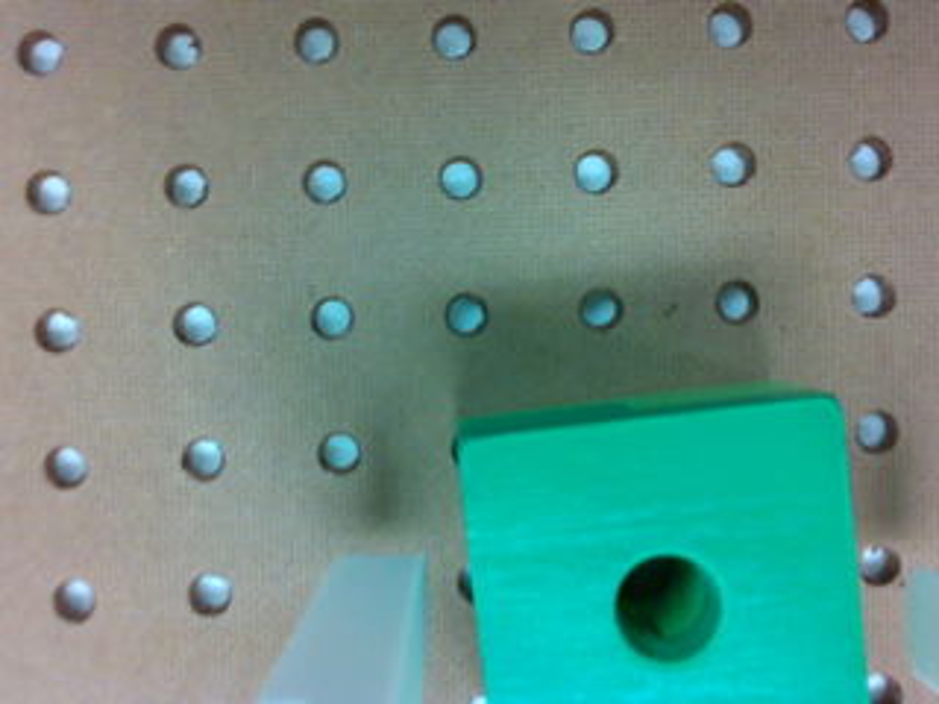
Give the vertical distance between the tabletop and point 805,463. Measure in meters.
0.031 meters
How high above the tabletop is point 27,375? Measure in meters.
0.000 meters
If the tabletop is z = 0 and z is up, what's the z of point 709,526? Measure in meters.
0.031 meters
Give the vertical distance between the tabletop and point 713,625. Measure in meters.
0.030 meters
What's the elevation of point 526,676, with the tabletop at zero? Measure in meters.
0.031 meters
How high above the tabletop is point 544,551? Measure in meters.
0.031 meters
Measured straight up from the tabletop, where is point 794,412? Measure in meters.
0.031 meters
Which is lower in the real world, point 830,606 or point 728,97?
point 728,97
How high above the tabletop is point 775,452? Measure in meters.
0.031 meters
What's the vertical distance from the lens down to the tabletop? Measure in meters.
0.168 meters
